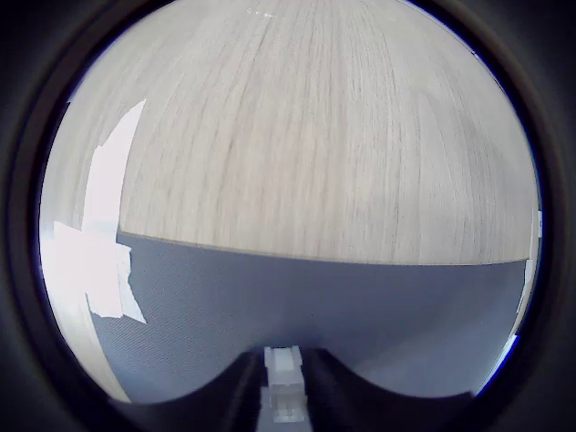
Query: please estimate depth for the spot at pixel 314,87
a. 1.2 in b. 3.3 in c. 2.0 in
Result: b
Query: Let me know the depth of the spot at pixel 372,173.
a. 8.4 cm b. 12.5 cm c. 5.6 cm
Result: a
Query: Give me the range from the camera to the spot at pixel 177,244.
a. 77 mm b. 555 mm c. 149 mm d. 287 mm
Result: a
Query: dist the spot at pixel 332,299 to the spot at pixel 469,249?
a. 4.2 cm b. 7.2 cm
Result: b
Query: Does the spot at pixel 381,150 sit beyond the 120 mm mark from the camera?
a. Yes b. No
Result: b
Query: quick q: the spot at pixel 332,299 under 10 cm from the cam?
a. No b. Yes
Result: b
